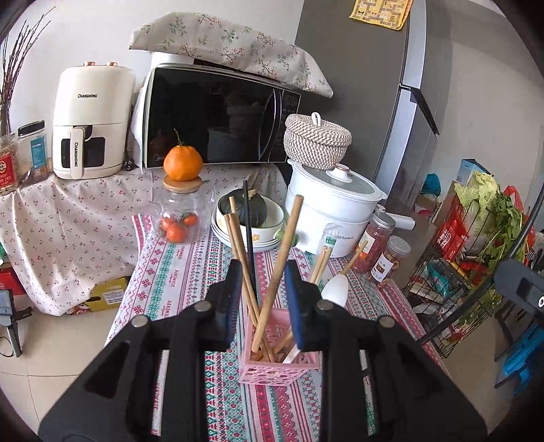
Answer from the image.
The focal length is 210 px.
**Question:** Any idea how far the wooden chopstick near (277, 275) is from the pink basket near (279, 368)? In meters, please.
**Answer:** 0.129 meters

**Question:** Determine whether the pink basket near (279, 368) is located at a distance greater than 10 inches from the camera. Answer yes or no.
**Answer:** no

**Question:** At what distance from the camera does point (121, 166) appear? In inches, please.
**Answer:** 18.5 inches

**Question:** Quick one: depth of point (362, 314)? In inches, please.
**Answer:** 13.6 inches

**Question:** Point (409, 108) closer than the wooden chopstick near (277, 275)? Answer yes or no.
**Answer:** no

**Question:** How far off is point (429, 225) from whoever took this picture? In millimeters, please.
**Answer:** 1816 millimeters

